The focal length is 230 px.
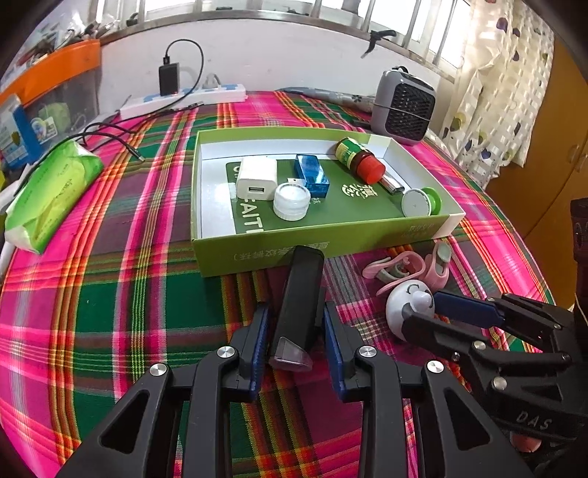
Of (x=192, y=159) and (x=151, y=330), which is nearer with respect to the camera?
(x=151, y=330)

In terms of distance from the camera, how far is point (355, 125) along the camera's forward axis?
0.36 metres

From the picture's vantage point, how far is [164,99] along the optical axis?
0.30m

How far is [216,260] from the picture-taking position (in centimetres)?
12.4

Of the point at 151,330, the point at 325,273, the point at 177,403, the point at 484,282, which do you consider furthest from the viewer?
the point at 484,282

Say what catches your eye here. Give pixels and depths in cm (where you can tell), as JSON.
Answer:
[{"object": "power strip", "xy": [219, 95], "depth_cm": 33.9}, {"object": "white charger", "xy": [256, 178], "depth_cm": 16.9}, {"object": "grey fan heater", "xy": [402, 107], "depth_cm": 28.8}, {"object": "green tissue pack", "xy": [51, 191]}, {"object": "red-capped bottle", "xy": [360, 159], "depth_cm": 21.4}, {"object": "clear jar", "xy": [291, 201]}]

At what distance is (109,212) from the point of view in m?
0.15

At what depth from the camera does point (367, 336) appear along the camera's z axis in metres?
0.13

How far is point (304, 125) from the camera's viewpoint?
0.985 ft

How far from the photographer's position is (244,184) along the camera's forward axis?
0.17 m

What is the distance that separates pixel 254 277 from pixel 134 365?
0.10 metres

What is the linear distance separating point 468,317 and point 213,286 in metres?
0.17

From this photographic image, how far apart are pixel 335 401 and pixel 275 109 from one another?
1.409 ft

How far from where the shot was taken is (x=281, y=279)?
14.4cm

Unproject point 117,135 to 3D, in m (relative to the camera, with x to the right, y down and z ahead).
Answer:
(-0.278, -0.181, 0.243)

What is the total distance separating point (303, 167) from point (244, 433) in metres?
0.21

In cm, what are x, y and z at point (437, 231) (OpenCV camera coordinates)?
(13.5, -1.8, 18.1)

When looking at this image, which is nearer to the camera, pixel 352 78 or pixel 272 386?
pixel 272 386
